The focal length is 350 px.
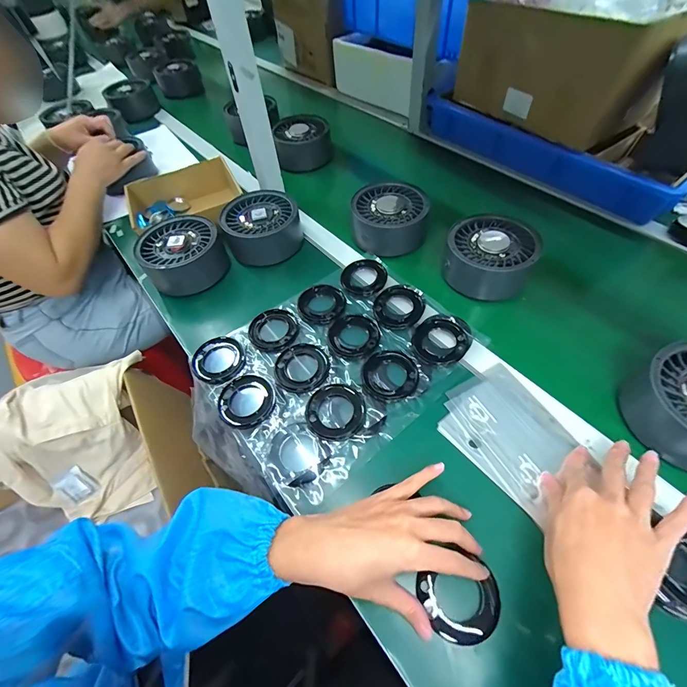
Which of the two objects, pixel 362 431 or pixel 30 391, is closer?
pixel 362 431

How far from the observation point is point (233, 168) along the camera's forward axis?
818mm

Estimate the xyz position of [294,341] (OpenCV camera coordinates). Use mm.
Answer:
(-75, -3, 529)

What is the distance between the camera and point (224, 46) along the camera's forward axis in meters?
0.54

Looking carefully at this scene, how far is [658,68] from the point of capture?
560 mm

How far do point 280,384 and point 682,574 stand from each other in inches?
18.59

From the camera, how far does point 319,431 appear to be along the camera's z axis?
44.7cm

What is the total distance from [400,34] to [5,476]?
1.38 meters

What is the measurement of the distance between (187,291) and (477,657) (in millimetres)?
620

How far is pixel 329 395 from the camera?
1.548 ft

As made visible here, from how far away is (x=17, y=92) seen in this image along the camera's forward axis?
40.28 inches

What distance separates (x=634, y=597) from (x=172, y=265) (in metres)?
0.66

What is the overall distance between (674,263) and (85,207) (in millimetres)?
1258

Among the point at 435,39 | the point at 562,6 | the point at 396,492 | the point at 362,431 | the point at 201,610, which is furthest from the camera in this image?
the point at 435,39

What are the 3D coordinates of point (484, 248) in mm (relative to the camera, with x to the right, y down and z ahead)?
(224, -151, 551)

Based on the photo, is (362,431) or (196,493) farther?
(362,431)

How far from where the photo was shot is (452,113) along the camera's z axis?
768 mm

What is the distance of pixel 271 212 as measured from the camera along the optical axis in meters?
0.64

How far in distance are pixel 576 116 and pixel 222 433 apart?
783 mm

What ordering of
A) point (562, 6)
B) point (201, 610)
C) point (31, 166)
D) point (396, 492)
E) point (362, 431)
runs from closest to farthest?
point (201, 610)
point (396, 492)
point (362, 431)
point (562, 6)
point (31, 166)

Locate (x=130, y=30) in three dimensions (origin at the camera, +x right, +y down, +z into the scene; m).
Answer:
(-1.000, -1.471, 1.630)

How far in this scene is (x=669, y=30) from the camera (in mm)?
515

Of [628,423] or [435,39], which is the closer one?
[628,423]
